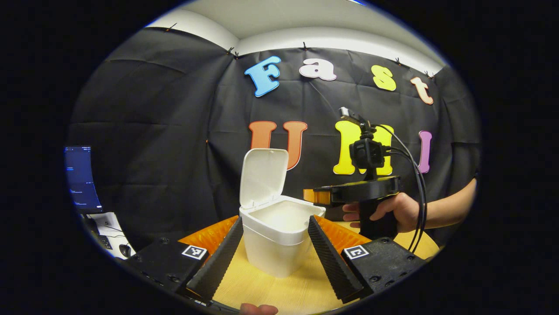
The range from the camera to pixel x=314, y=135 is 0.68 meters.
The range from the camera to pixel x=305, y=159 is 0.70 meters.
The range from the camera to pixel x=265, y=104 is 0.75 meters.
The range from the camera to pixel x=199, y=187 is 0.74 meters.
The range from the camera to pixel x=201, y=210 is 0.74 meters.
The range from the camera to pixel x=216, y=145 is 0.77 meters.
